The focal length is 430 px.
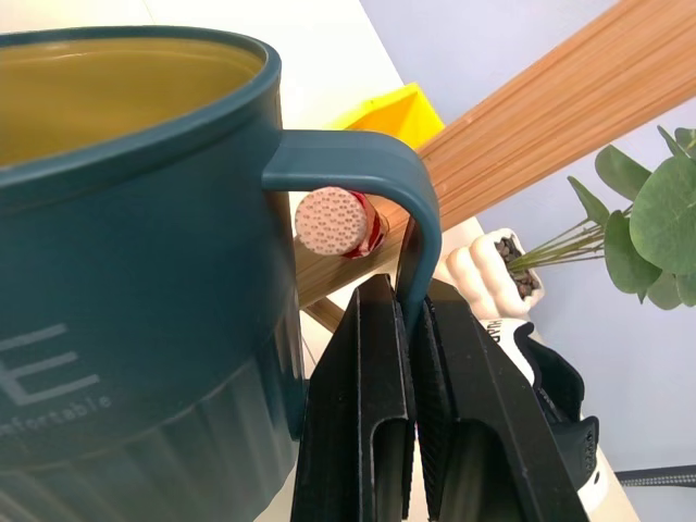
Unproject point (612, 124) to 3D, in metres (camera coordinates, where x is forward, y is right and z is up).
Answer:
(0.100, 0.063, 0.032)

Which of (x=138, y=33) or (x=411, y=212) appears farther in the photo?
(x=138, y=33)

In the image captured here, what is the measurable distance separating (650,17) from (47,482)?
14.7cm

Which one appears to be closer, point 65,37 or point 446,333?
point 446,333

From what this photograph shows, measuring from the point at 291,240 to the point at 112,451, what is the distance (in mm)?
49

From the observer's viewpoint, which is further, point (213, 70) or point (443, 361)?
point (213, 70)

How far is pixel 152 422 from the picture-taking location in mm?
72

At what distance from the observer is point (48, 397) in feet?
0.204

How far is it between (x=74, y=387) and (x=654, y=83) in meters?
0.126

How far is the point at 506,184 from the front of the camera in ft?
0.372

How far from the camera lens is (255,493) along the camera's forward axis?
0.104m

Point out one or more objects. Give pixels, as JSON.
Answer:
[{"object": "peg", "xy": [334, 221]}]

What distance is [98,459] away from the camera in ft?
0.239

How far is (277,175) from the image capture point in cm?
6.8

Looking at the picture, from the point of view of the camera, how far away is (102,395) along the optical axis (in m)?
0.066

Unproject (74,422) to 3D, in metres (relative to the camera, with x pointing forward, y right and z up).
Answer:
(0.066, -0.042, -0.025)

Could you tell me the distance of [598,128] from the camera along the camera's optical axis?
0.332ft

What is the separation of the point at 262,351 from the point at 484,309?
0.300 m
